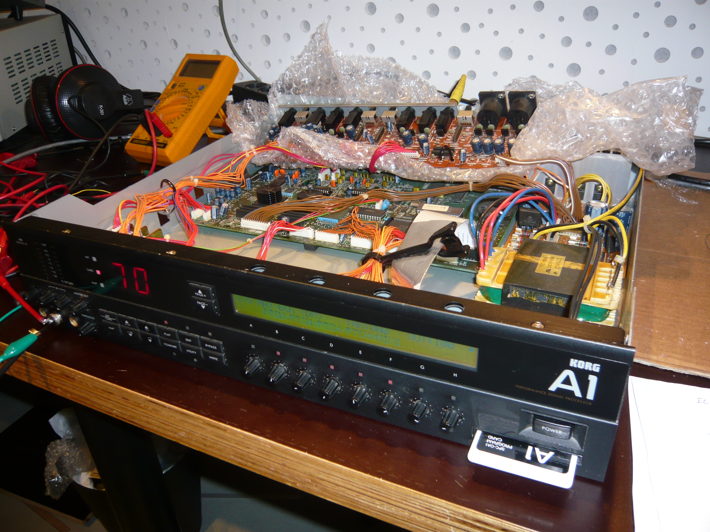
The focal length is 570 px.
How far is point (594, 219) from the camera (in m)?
0.42
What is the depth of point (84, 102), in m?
0.81
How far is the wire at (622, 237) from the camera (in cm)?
39.8
